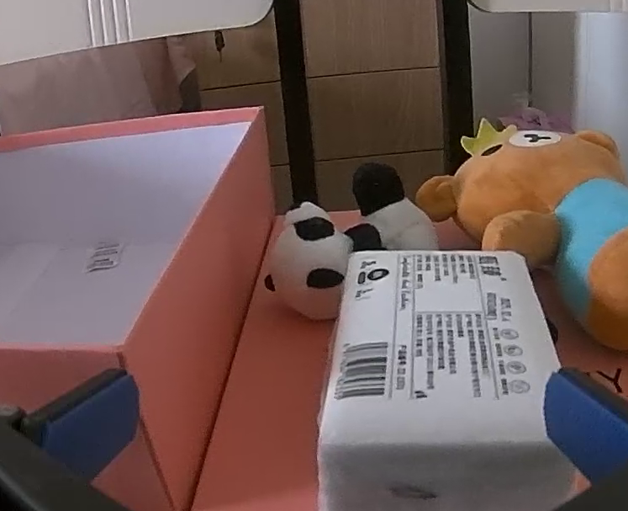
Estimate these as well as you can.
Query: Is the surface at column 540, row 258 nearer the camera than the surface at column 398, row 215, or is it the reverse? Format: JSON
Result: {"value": "surface at column 540, row 258"}
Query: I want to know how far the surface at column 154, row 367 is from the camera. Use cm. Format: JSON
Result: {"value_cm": 22.2}
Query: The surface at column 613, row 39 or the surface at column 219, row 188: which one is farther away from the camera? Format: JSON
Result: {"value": "surface at column 613, row 39"}
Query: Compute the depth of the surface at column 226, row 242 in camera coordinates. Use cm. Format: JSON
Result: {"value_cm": 34.1}
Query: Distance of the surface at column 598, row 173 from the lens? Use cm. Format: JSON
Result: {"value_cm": 33.5}
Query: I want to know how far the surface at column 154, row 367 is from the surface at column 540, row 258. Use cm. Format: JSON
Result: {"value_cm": 20.0}
